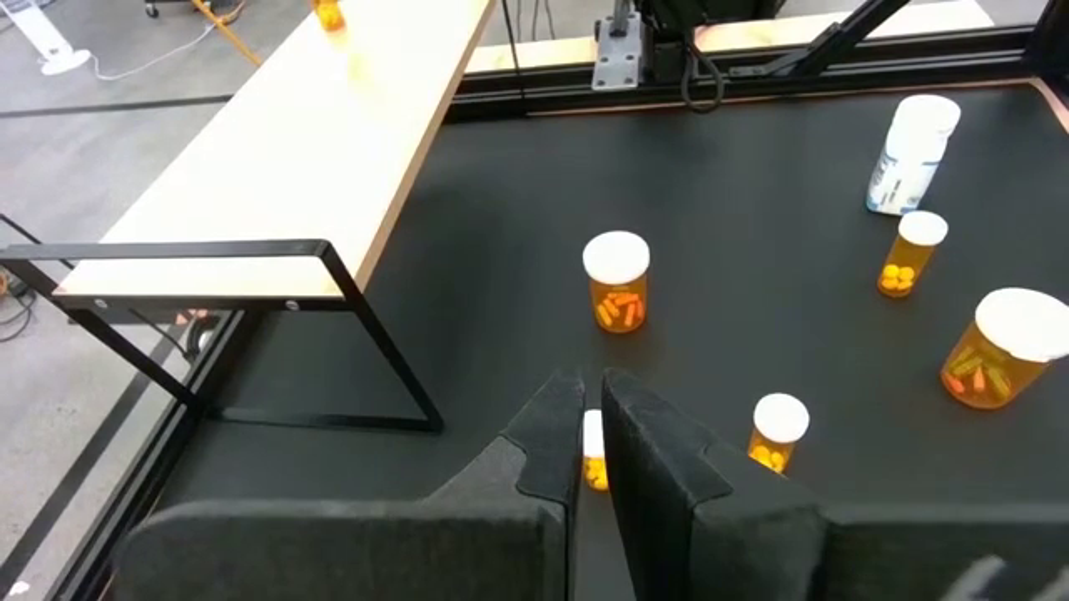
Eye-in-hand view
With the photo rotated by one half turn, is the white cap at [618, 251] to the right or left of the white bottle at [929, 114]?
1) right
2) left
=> 1
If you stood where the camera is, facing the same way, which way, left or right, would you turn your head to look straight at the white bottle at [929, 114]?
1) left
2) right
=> 2
